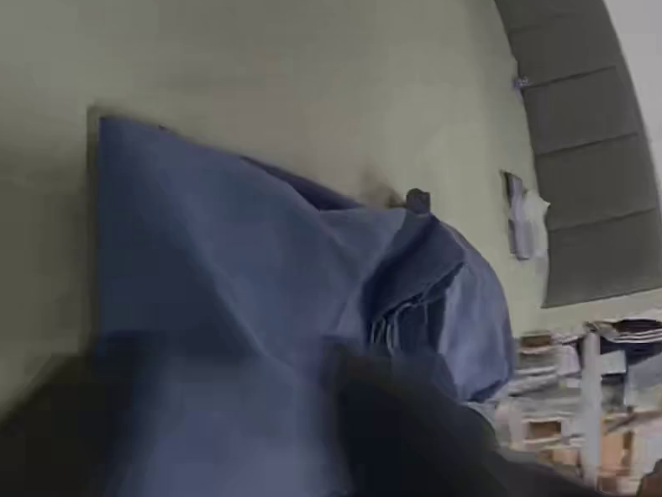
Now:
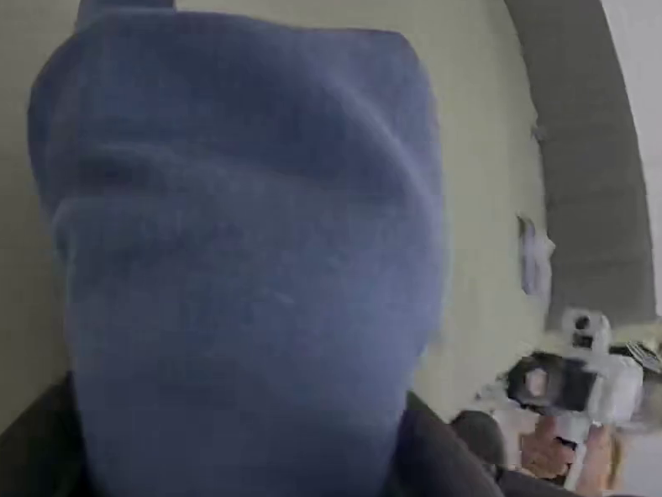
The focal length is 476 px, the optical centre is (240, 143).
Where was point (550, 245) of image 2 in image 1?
[543, 205]
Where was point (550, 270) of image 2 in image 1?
[546, 232]
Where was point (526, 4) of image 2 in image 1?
out of view
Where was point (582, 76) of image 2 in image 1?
[564, 22]
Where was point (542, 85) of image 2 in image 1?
[521, 36]
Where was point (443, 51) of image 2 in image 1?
out of view
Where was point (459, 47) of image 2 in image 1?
out of view
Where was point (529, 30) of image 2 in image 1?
out of view
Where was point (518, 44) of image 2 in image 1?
out of view
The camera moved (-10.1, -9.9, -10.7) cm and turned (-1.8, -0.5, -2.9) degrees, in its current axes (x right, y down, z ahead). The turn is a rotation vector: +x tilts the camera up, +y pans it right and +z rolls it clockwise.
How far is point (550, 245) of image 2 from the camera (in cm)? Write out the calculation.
Match in image 1: (543, 205)
Lens distortion: too large to triangulate
Depth ≈ 95.1 cm
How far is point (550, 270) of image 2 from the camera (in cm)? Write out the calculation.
Match in image 1: (546, 232)
Lens distortion: too large to triangulate
Depth ≈ 96.7 cm
